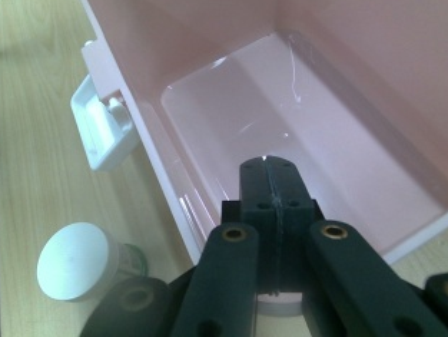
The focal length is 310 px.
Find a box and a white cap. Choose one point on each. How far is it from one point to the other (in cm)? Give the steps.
Box: pixel (375, 86), depth ≈ 24.4 cm
White cap: pixel (78, 261), depth ≈ 16.3 cm
Gap in the image plane ≈ 22.3 cm
Depth gap = 24.4 − 16.3 = 8.1 cm
Total distance = √(gap in the image plane² + depth gap²) = √(22.3² + 8.1²) = 23.7 cm
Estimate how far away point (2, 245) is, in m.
0.23
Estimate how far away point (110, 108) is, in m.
0.10
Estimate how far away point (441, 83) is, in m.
0.20
